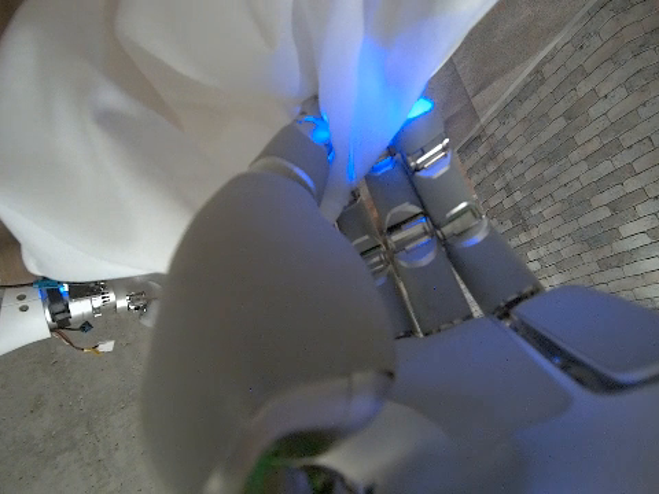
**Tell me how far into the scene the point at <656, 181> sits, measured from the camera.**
Approx. 0.442 m

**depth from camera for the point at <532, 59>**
Approx. 0.498 m

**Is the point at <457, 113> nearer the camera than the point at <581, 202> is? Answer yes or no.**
No

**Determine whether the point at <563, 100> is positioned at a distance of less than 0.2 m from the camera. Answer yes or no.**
No

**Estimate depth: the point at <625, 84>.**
Approx. 0.444 m

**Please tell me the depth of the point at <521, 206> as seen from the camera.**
Approx. 0.539 m

